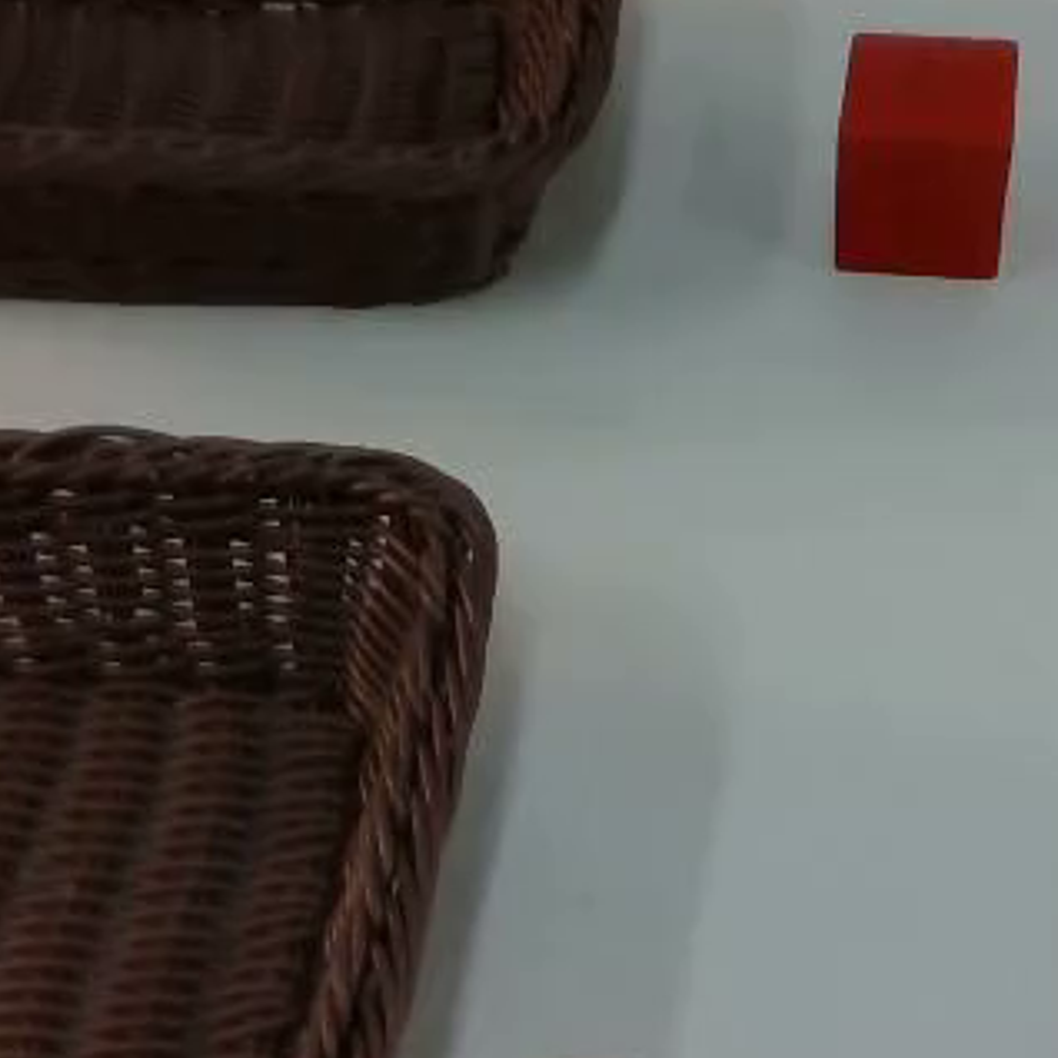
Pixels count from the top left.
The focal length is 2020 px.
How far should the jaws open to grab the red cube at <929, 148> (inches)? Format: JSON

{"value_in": 1.9}

